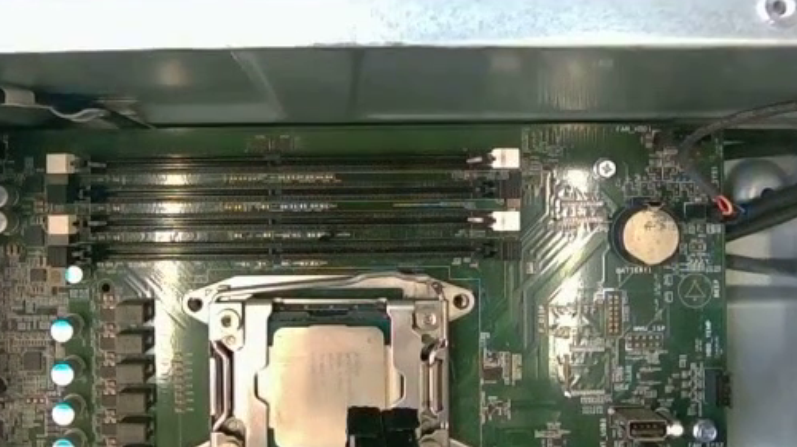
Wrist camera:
Q1. Compared to 0.06 metres, is the coin cell battery wider? (yes/no)
A1. no

Q2. how far is the cpu cover @ column 234, row 365 from the coin cell battery @ column 648, row 231 in real life
Answer in metres. No need to be exact. Leave out the unit.
A2. 0.15

